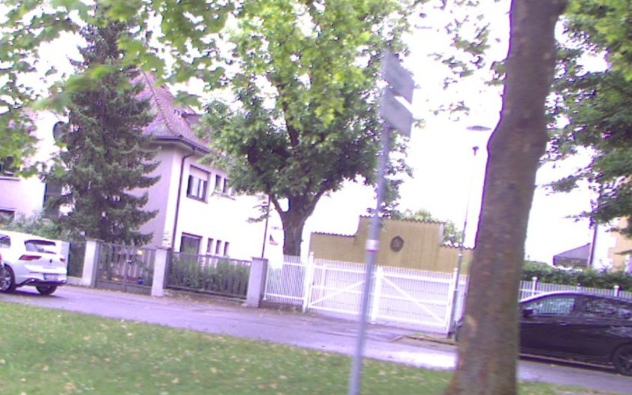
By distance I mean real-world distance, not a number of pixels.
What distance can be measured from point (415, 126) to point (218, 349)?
17.9 ft

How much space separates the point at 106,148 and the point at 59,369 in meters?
21.8

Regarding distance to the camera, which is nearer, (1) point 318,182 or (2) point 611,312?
(2) point 611,312

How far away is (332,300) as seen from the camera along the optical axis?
27807 millimetres

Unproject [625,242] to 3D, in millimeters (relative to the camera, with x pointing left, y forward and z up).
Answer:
(-11155, 29352, -1707)

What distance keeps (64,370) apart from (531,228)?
502 cm

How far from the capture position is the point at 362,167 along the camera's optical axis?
74.0ft

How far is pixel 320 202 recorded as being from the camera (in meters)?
25.6

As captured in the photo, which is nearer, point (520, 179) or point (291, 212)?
point (520, 179)

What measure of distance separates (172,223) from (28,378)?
25.6 metres

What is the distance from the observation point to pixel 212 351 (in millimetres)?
9789

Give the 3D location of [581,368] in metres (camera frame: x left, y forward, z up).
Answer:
(-5.44, 16.23, -3.45)

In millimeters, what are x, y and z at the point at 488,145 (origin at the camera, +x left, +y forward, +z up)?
(-1573, 7413, 449)

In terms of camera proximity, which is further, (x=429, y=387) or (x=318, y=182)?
(x=318, y=182)

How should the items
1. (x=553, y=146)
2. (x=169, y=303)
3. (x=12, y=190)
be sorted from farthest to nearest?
(x=12, y=190) > (x=169, y=303) > (x=553, y=146)

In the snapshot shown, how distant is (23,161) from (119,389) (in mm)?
4990

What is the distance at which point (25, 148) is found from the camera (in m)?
10.3

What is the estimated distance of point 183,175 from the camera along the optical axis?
33.1m

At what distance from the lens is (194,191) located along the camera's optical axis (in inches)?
1376

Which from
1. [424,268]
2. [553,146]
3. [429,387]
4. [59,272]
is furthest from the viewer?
[424,268]

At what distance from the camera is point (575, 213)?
79.8 ft

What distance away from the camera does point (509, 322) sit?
7195 mm

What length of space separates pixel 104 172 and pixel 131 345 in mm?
19409
